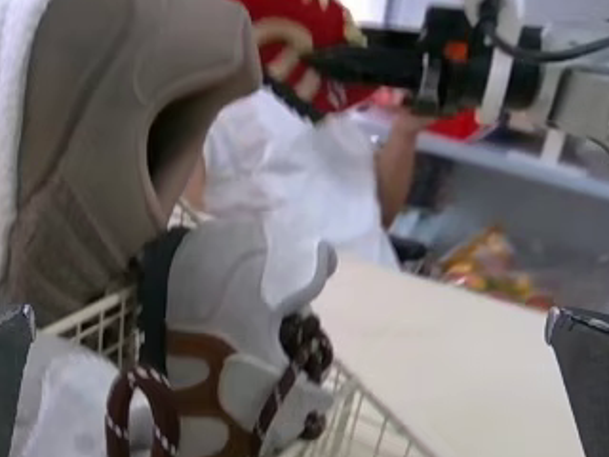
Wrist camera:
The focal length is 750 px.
the camera and point (63,284) more than 0.5 m apart?
No.
What's the z-distance of point (170,324) from the camera?
0.263 m.
what is distance between point (217,370) and point (579,347)
0.172 m.
Quick sanity check: point (217,370) more than 0.5 m out from the camera?
No.
